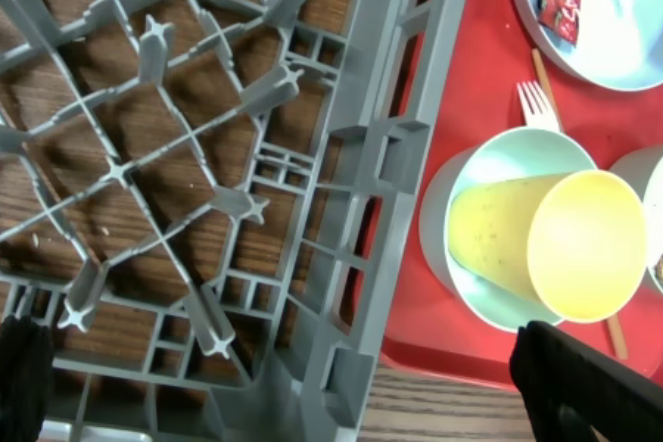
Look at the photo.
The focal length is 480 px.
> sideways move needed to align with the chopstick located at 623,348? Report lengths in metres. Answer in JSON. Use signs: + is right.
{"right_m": 0.256}
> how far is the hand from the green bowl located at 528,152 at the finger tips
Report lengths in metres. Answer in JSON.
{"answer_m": 0.256}
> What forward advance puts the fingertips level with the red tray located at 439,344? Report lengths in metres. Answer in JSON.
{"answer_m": 0.163}
